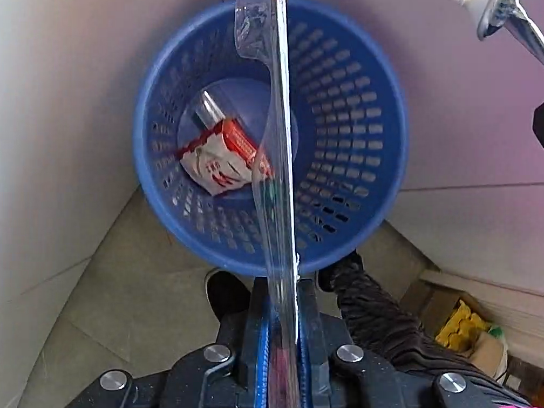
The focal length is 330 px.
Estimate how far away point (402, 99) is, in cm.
29.0
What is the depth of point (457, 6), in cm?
21.3
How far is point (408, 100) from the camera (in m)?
0.370
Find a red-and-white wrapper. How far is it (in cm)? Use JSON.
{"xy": [221, 157], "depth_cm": 41.3}
